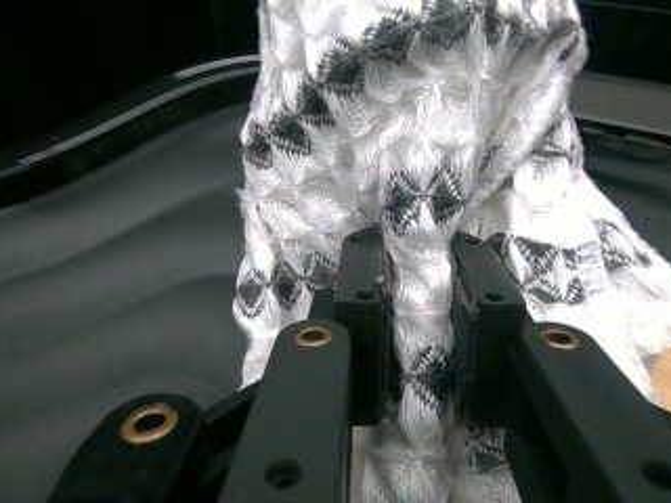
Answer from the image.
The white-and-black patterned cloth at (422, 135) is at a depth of 8.9 cm.
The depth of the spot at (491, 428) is 8.1 cm.
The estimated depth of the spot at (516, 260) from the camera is 10.0 cm.
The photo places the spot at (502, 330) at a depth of 7.5 cm.
